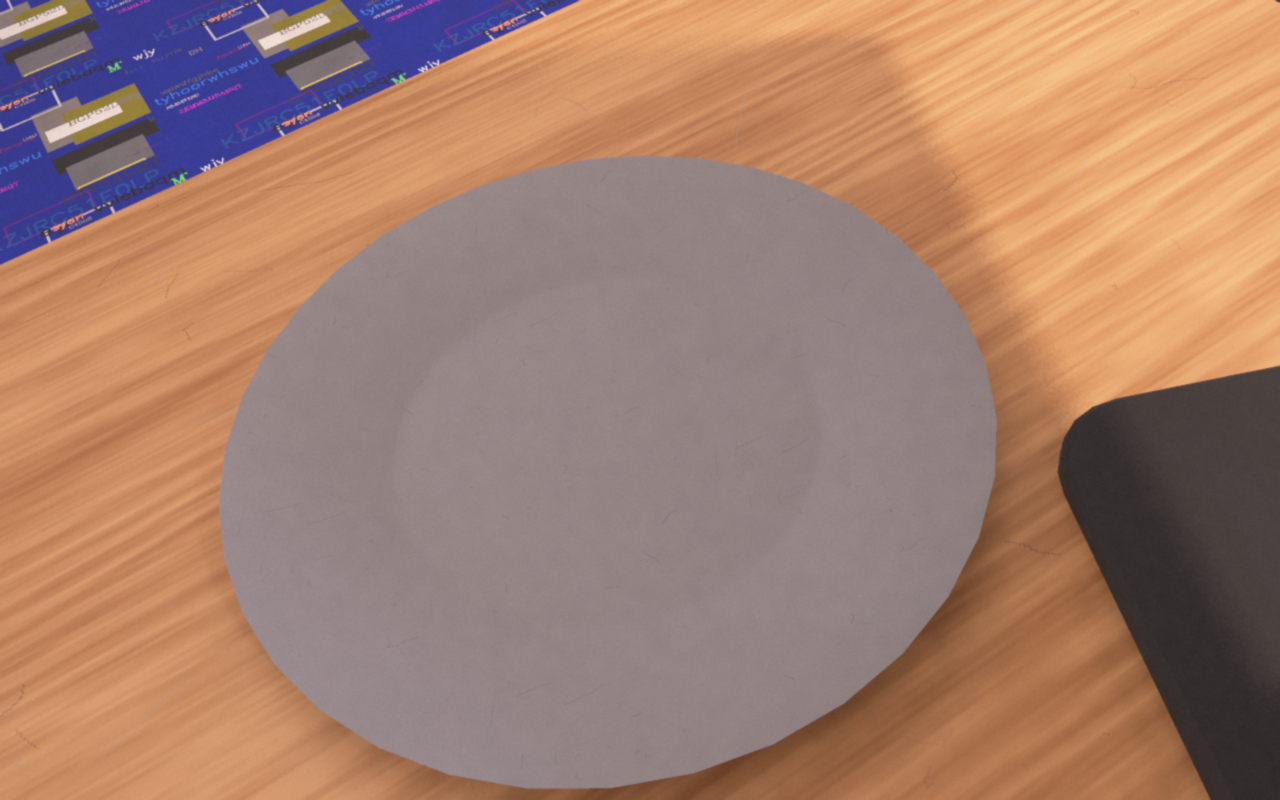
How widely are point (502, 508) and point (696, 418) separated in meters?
0.068

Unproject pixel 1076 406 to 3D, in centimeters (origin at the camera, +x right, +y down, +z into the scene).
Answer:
(13.6, 0.2, 35.9)

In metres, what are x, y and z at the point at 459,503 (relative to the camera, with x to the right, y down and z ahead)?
(-0.056, 0.032, 0.359)

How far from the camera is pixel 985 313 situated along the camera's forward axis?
387 mm

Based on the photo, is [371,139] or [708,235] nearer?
[708,235]

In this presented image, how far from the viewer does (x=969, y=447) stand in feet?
1.098

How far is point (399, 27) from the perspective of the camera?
1654 millimetres

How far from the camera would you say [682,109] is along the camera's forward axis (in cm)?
47.3

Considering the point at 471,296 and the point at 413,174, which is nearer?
the point at 471,296

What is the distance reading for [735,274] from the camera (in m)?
0.402

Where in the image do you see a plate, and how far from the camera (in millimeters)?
[608,472], 359 millimeters

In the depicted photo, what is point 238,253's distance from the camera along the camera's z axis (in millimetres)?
450

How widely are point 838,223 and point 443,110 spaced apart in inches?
7.46

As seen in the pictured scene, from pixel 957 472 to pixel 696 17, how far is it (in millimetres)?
272

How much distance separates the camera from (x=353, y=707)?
1.003ft

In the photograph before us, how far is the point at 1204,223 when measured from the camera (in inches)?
15.76

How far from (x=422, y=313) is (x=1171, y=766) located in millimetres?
269
